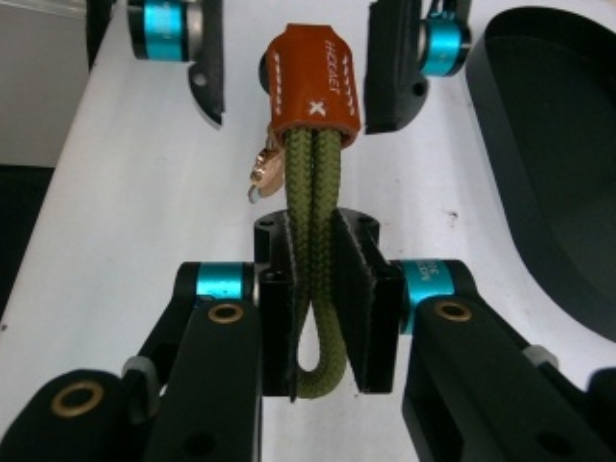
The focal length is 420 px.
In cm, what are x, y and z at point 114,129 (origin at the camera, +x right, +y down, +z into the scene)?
(-12.9, -6.8, 26.9)

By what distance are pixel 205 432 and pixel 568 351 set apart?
0.27 m

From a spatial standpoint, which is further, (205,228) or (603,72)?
(603,72)

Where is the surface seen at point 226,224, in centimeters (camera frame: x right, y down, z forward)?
(-5.0, -0.4, 25.2)

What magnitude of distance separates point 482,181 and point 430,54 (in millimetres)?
214

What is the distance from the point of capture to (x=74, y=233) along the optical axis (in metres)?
0.23

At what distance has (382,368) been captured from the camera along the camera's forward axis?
0.08 meters

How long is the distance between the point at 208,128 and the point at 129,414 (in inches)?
10.03

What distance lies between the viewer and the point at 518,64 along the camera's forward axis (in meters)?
0.40

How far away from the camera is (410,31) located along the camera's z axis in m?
0.11

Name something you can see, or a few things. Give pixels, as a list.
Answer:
- small copper-coloured clasp (264, 174)

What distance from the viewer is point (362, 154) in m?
0.30

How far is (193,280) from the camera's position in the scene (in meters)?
0.08

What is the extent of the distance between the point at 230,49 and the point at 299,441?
0.29 m

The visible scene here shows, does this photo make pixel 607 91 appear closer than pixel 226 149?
No

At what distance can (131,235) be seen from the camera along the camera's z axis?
235 mm

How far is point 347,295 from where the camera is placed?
9.2 cm
